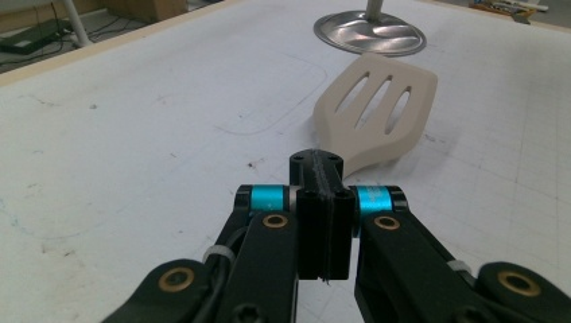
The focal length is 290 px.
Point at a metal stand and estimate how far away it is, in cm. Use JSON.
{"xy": [360, 31], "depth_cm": 38.1}
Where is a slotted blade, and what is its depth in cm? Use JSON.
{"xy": [372, 140], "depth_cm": 20.0}
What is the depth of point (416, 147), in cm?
22.8
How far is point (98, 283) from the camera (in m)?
0.14
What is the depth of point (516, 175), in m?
0.21
